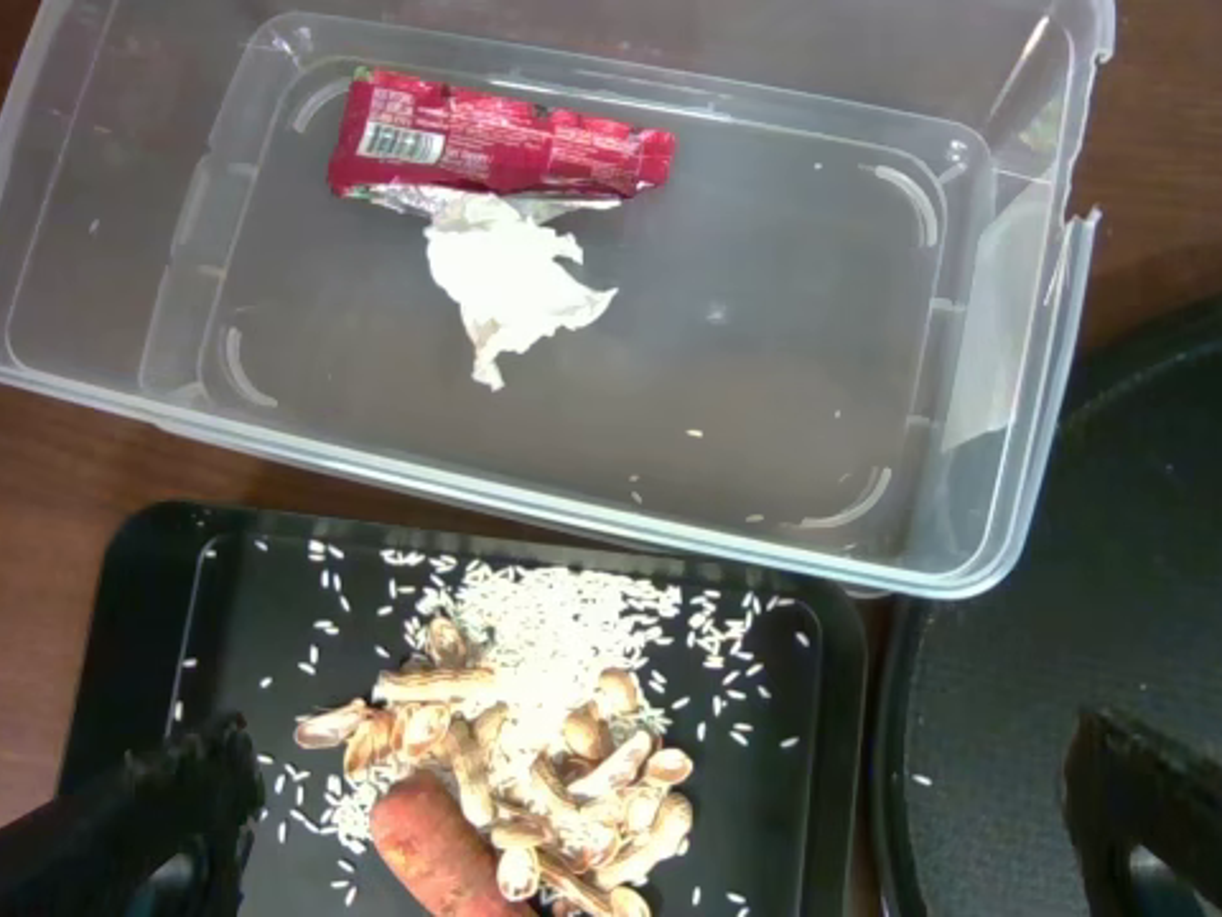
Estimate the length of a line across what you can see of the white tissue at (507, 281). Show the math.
Real span: about 6.7 cm
Opposite edges: (444, 192), (546, 335)
Span in pixels = sqrt((546 - 444)^2 + (335 - 192)^2) = 176 px
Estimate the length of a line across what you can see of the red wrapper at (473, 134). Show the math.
Real span: about 14.0 cm
Opposite edges: (340, 132), (673, 139)
Span in pixels = sqrt((673 - 340)^2 + (139 - 132)^2) = 333 px
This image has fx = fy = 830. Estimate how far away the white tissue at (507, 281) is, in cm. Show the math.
Depth = focal length * real span / span in pixels = 830 * 6.7 / 176 = 31.6 cm
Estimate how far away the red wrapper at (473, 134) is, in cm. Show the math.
Depth = focal length * real span / span in pixels = 830 * 14.0 / 333 = 34.9 cm
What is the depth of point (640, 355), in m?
0.328
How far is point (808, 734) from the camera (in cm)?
30.5
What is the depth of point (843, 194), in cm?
33.3
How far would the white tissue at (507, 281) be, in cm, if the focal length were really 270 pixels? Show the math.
Depth = focal length * real span / span in pixels = 270 * 6.7 / 176 = 10.3 cm
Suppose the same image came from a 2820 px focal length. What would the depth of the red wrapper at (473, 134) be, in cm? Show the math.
Depth = focal length * real span / span in pixels = 2820 * 14.0 / 333 = 118.6 cm
